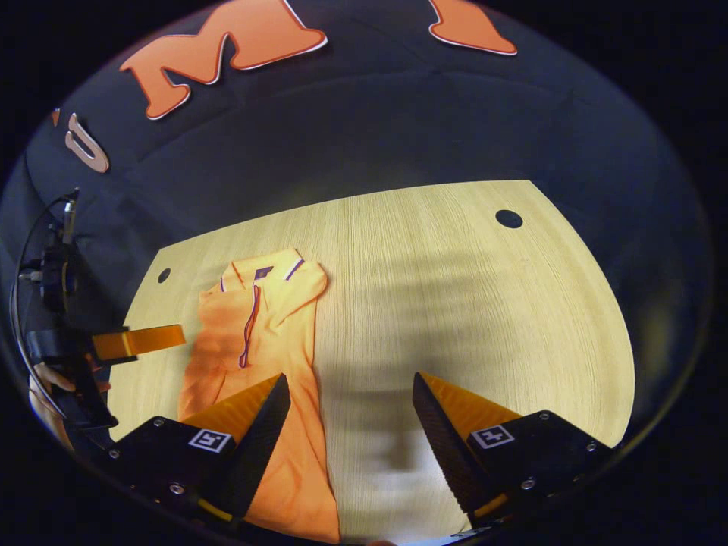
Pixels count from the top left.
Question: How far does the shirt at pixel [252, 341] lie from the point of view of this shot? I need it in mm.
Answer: about 332 millimeters

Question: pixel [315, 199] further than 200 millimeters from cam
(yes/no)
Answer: yes

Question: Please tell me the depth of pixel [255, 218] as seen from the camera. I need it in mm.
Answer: about 563 millimeters

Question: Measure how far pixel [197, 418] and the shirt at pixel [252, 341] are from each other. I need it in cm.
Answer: about 27.7 centimeters

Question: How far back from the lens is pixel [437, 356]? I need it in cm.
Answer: about 27.7 centimeters

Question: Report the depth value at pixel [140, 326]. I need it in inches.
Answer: about 16.3 inches

